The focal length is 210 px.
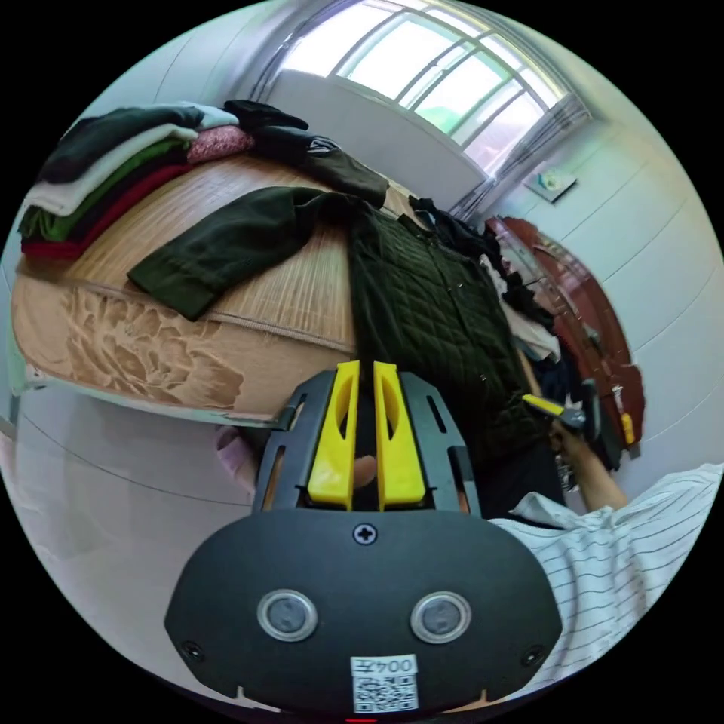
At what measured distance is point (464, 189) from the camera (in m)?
2.02

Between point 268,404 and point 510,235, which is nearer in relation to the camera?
point 268,404

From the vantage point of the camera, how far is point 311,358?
29.7 centimetres

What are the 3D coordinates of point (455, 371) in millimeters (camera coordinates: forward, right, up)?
(416, 186, -4)

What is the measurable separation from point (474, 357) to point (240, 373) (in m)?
0.50

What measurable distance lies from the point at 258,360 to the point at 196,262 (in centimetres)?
17.0

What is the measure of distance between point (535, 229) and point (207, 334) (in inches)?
113.05

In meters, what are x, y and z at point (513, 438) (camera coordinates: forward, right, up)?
(0.458, 0.388, -0.180)

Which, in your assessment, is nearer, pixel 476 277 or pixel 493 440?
pixel 493 440

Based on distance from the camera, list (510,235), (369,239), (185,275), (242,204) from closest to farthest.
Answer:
(185,275), (242,204), (369,239), (510,235)

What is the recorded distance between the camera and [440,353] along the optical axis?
41.1 cm

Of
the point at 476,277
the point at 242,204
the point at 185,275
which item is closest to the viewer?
the point at 185,275

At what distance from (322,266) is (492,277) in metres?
0.96

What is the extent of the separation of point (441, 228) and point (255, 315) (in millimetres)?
1111

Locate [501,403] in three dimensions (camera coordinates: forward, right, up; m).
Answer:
(0.488, 0.360, -0.088)

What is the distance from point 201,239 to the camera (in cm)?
22.6

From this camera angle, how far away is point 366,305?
355 millimetres

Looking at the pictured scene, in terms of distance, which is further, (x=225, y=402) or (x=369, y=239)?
(x=369, y=239)

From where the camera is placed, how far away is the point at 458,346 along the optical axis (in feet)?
1.55

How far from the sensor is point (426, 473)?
0.219 feet

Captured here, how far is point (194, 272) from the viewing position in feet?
0.69

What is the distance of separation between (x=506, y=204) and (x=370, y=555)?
348.9cm

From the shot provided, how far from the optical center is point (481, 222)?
2.20 metres
